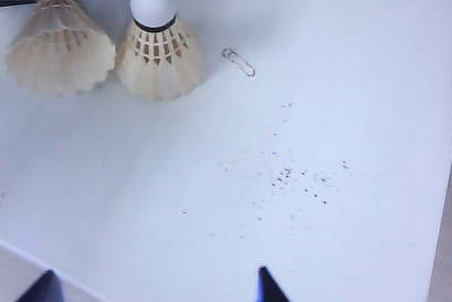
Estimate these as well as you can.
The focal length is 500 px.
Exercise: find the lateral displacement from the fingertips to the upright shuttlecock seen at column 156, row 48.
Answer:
0.028 meters to the left
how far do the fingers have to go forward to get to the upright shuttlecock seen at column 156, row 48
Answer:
0.205 meters
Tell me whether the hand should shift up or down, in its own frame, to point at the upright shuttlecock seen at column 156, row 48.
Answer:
down
